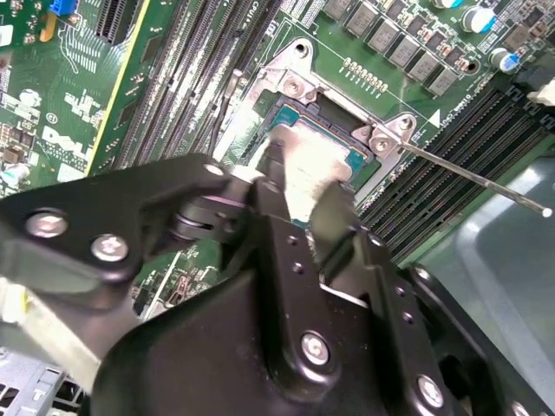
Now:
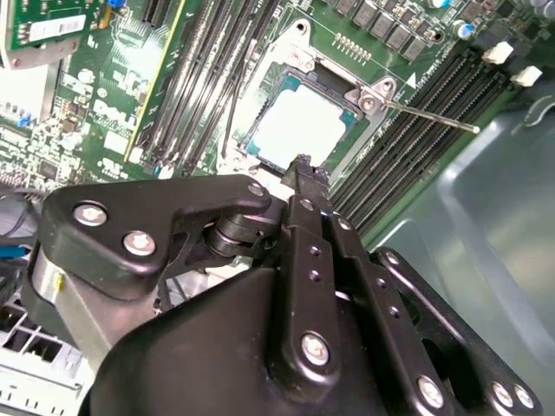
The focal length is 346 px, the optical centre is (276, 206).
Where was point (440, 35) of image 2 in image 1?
[475, 66]
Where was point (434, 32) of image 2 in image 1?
[468, 61]
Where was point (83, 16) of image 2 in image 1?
[9, 27]
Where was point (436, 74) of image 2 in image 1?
[467, 113]
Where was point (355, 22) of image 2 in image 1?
[369, 45]
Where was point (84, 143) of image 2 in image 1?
[32, 175]
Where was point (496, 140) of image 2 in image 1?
[533, 192]
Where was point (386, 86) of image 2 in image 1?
[403, 123]
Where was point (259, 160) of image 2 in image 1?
hidden
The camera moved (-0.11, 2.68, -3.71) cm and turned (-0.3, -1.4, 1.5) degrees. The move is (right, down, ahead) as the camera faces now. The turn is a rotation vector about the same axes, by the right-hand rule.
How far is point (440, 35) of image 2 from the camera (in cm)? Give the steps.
In image 1: (475, 66)
Lens distortion: small
Without the rotation = (475, 66) rotated by (0.3, 1.4, -1.5) degrees = (483, 56)
Shift in x = 483 - 440 = 43 px
Pixels from centre = 483 - 276 = 207 px
Depth = (focal length × move right - pixels from centre × move ahead) / shift = (346 × (-0.11) - 207 × (-3.71)) / 43 = (-38.06 - (-767.97)) / 43 = 729.91 / 43 = 17.0 cm
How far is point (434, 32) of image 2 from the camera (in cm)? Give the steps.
In image 1: (468, 61)
Lens distortion: small
Without the rotation = (468, 61) rotated by (0.3, 1.4, -1.5) degrees = (476, 52)
Shift in x = 476 - 434 = 42 px
Pixels from centre = 476 - 276 = 200 px
Depth = (focal length × move right - pixels from centre × move ahead) / shift = (346 × (-0.11) - 200 × (-3.71)) / 42 = (-38.06 - (-742)) / 42 = 703.94 / 42 = 16.8 cm
